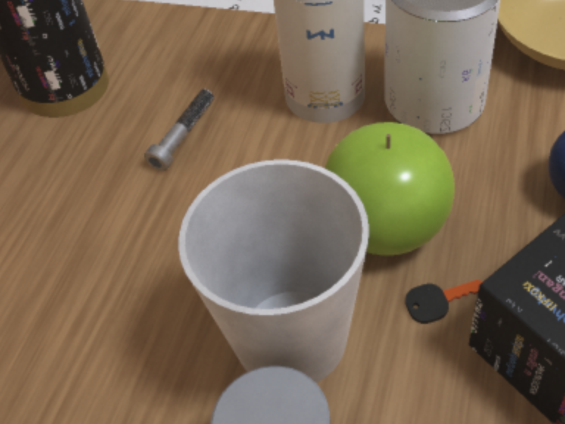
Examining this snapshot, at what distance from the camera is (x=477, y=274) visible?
48.7 cm

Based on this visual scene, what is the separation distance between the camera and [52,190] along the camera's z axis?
560 millimetres

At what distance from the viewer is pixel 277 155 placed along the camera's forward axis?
561 millimetres

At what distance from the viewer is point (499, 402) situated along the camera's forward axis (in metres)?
0.437

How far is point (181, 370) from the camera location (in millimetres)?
470

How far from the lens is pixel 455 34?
481 mm

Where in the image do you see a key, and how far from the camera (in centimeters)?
(436, 301), 47.5 centimeters

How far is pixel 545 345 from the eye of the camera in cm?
38.6

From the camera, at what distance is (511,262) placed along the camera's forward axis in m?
0.412
